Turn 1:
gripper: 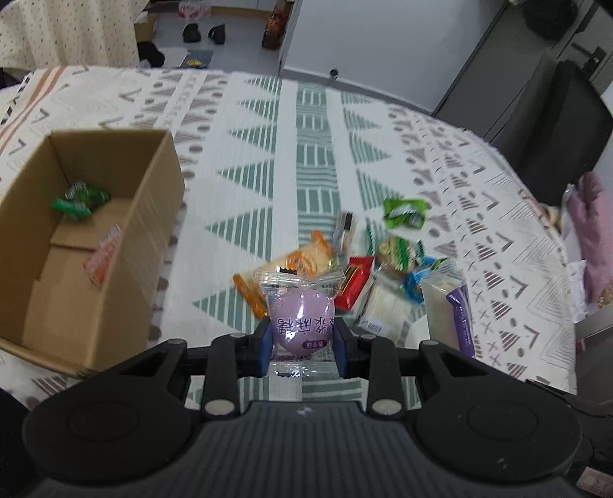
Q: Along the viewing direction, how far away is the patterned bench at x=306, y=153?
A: 0.381 m.
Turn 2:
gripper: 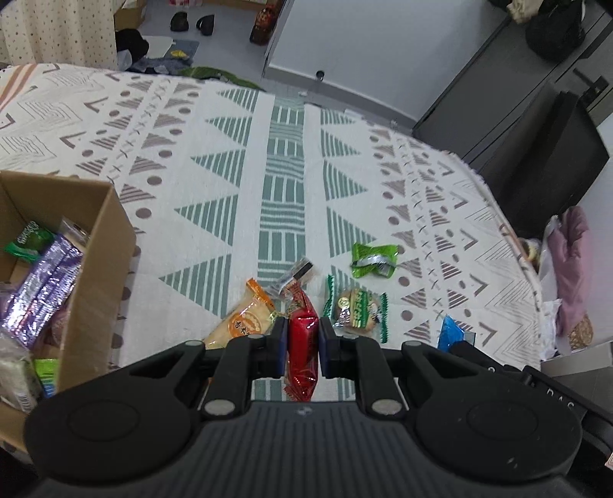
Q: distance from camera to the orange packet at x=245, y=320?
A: 0.246 m.
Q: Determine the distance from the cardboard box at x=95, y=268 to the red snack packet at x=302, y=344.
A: 0.149 m.
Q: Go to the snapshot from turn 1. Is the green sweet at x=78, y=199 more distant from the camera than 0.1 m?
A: Yes.
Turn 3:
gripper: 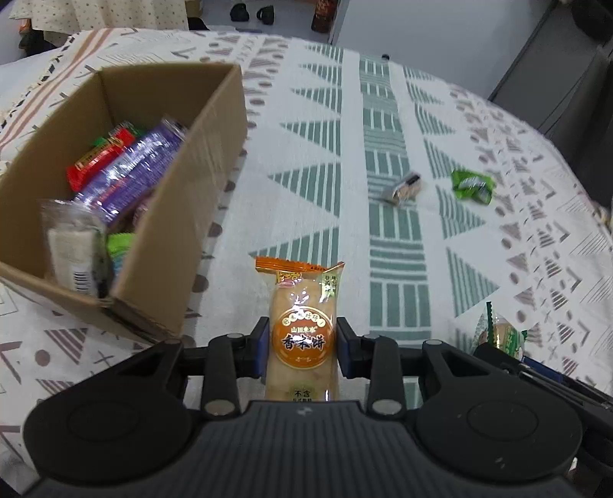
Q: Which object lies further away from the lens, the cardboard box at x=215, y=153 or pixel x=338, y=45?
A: Pixel x=338, y=45.
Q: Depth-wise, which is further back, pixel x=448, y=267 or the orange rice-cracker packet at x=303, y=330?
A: Pixel x=448, y=267.
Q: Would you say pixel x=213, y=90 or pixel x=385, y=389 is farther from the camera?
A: Pixel x=213, y=90.
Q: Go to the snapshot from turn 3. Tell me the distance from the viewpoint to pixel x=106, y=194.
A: 0.173 m.
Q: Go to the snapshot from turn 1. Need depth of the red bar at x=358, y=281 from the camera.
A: 0.277 m.
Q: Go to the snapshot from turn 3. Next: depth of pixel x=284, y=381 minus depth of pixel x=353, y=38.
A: -0.977 m.
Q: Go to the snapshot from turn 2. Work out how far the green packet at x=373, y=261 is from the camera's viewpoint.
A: 0.329 m.
